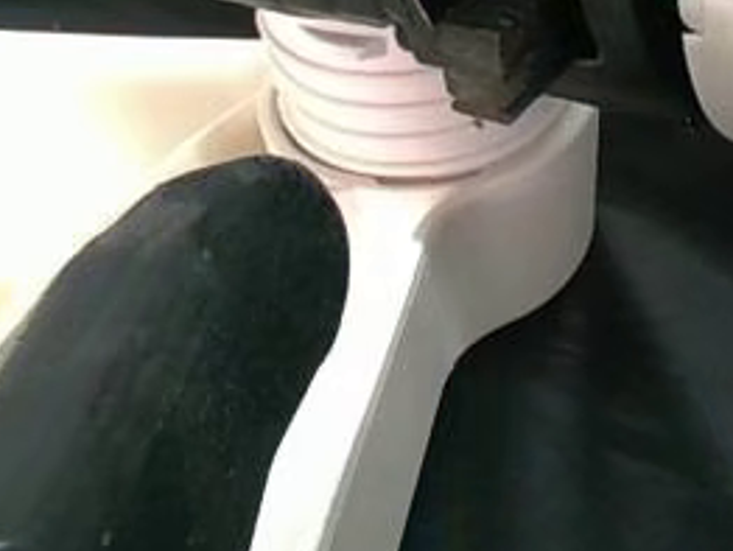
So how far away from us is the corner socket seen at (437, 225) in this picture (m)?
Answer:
0.176 m.
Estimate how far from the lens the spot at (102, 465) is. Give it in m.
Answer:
0.065 m.
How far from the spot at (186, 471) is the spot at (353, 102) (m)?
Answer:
0.103 m.
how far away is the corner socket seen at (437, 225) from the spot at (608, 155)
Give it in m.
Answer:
0.069 m.
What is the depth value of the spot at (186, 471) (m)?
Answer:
0.071 m.
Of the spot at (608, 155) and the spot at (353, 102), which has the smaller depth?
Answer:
The spot at (353, 102).
